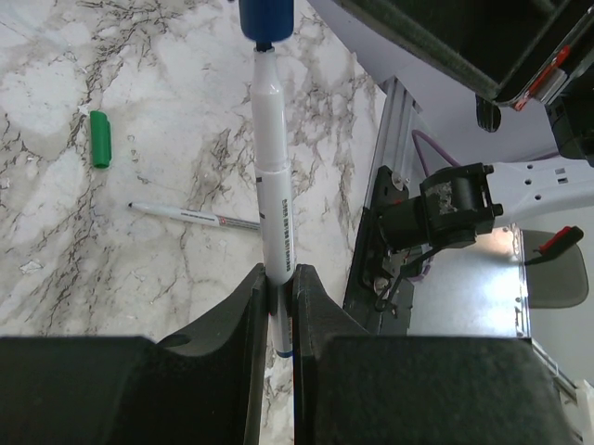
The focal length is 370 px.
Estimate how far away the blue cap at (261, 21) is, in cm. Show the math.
Actual span ~ 1.1 cm
Opposite edges: (240, 21), (293, 21)
Span in pixels = 293 - 240 = 53 px
Depth = focal length * actual span / span in pixels = 370 * 1.1 / 53 = 7.7 cm
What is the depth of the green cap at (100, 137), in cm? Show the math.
Actual span ~ 4.3 cm
Opposite edges: (100, 111), (101, 168)
Span in pixels = sqrt((101 - 100)**2 + (168 - 111)**2) = 57 px
Depth = focal length * actual span / span in pixels = 370 * 4.3 / 57 = 27.9 cm
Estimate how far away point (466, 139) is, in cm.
71.1
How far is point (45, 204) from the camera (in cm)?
23.9
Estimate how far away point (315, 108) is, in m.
0.471
